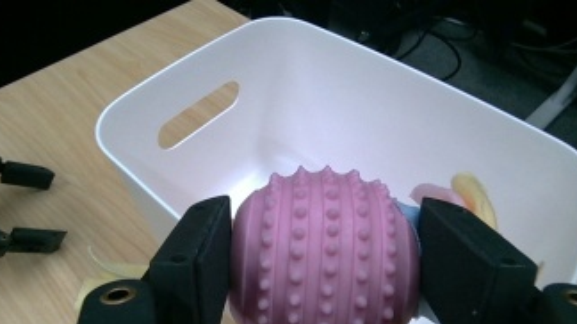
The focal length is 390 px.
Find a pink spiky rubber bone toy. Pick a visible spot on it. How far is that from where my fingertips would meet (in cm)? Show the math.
Where the fingertips would meet: at (323, 236), depth ~ 11.2 cm
Pink spiky rubber bone toy: at (323, 298), depth ~ 9.3 cm
Forward = object depth - fingertip depth = 9.3 - 11.2 = -1.9 cm
Right of the fingertips ~ -0.2 cm
Down from the fingertips ~ 1.4 cm
Total distance = sqrt(forward**2 + right**2 + down**2) = sqrt((-1.9)**2 + (-0.2)**2 + 1.4**2) = 2.4 cm
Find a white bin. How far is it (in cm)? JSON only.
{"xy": [333, 107], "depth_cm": 32.7}
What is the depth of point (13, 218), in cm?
36.0
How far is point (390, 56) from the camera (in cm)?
163.7
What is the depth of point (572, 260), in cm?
18.9
